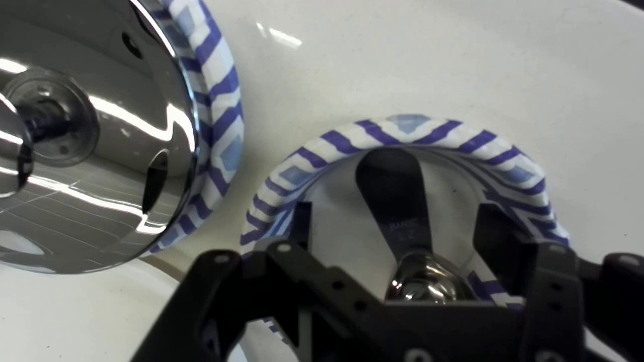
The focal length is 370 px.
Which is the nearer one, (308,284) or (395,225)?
(308,284)

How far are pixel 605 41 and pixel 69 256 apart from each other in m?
0.239

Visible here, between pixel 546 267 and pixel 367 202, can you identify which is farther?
pixel 367 202

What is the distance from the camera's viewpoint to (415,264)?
0.196 m

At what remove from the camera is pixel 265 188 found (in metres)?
0.156

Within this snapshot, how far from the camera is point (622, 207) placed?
18.9 centimetres

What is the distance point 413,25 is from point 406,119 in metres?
0.046

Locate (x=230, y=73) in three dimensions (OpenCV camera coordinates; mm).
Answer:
(-35, -41, 139)

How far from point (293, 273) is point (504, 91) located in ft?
0.424

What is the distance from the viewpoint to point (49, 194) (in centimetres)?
14.7

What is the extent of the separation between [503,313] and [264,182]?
0.331 feet

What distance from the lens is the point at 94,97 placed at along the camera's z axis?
0.456 feet

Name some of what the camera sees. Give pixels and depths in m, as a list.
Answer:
- blue-and-white patterned bowl [342, 143]: 0.143 m
- spoon [402, 216]: 0.196 m

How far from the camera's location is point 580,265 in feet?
0.390

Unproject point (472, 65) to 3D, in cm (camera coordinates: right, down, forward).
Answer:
(6.5, -5.2, 16.3)

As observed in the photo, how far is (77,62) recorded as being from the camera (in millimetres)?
133

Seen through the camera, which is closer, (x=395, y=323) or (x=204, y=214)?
(x=395, y=323)

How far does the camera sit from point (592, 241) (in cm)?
19.9
